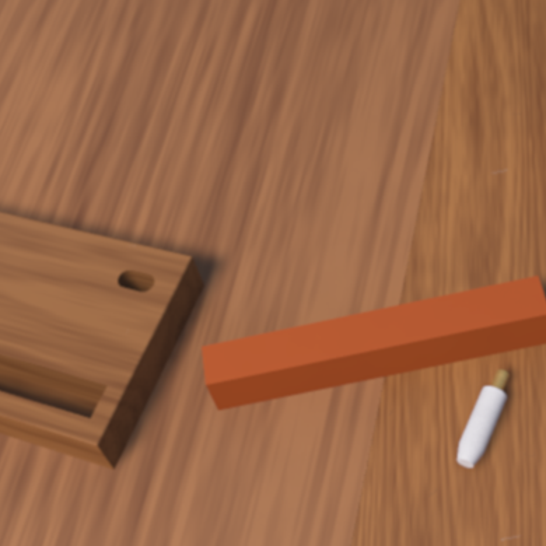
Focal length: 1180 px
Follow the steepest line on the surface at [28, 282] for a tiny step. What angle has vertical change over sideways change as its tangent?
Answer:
0 deg
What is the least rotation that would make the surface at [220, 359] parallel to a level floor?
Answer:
0 deg
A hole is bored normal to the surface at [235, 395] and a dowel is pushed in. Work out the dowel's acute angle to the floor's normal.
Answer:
90 deg
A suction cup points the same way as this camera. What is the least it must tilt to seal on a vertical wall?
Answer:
54 deg
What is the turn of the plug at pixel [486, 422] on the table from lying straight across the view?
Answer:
64 deg
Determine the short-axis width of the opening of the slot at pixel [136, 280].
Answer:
1.0 cm
